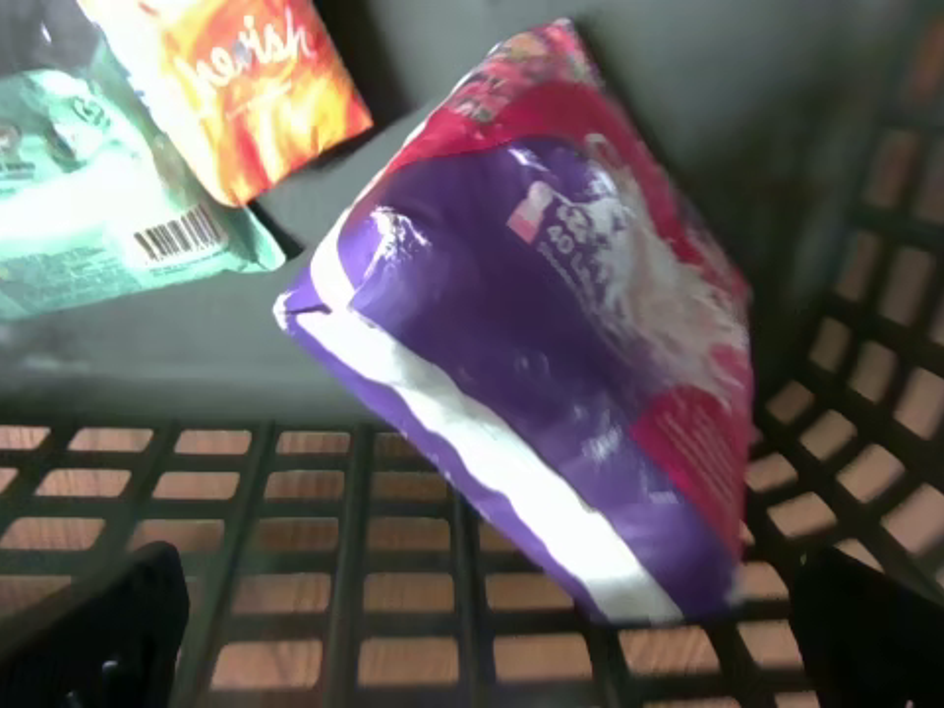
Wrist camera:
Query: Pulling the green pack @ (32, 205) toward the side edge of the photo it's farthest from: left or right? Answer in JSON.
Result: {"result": "right"}
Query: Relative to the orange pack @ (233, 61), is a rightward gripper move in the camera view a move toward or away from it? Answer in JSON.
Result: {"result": "away from"}
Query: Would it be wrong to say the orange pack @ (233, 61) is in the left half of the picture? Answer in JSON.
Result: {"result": "no"}
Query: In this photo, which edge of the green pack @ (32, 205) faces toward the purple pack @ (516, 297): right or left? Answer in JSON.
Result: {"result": "right"}
